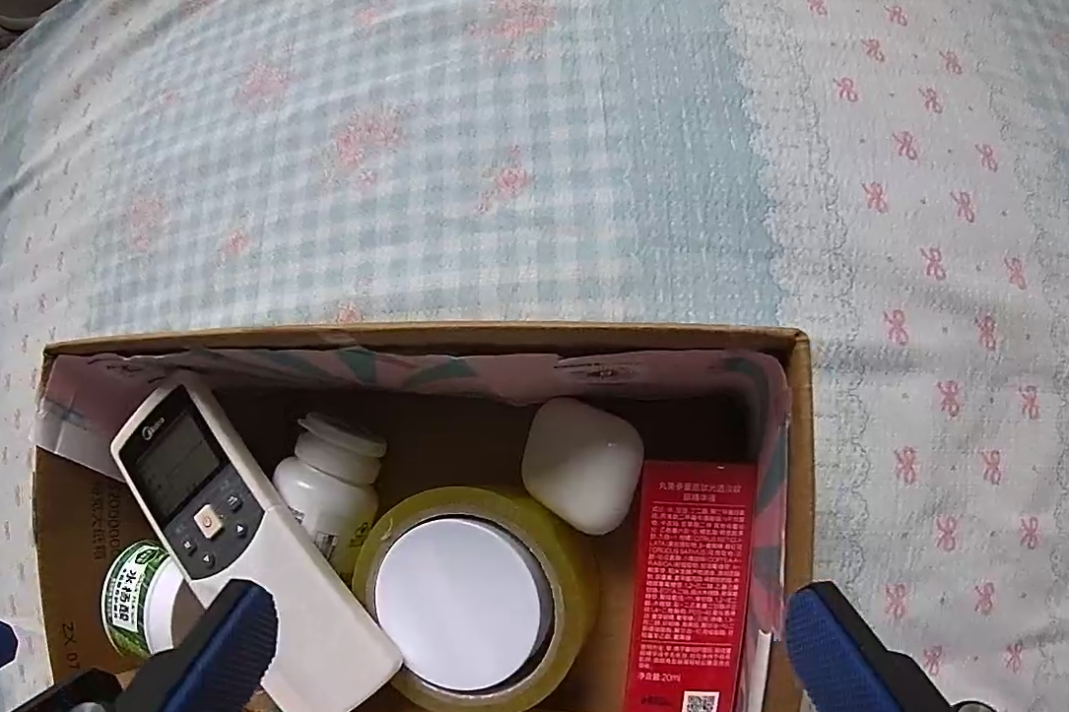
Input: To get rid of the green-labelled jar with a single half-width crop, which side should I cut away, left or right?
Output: Left
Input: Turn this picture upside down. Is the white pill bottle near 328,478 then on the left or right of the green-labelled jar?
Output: Left
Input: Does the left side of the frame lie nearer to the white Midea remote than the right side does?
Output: Yes
